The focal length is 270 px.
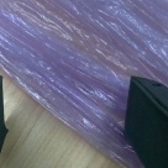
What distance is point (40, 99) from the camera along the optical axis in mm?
112

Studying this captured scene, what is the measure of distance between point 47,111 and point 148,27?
0.06 meters

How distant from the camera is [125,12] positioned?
125 millimetres

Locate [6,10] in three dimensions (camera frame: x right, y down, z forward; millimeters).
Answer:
(-36, -34, 121)

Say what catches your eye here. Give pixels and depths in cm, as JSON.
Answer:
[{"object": "purple bag", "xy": [104, 27], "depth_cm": 11.9}]

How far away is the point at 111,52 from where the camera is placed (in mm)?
112

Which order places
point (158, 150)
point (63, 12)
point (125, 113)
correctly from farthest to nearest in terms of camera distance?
point (63, 12) → point (125, 113) → point (158, 150)

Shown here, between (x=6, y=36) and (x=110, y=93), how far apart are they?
0.05 m

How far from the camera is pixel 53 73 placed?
0.344 feet

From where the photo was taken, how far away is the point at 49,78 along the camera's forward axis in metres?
0.10

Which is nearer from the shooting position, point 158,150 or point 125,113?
point 158,150

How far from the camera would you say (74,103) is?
0.11 m

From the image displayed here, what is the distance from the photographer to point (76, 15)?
12.2 cm

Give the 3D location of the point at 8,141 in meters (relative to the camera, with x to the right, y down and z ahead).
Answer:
(-0.030, 0.023, 0.103)

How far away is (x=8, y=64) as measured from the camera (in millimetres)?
106

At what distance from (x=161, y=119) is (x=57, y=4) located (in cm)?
7.3

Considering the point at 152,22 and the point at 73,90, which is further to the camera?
the point at 152,22
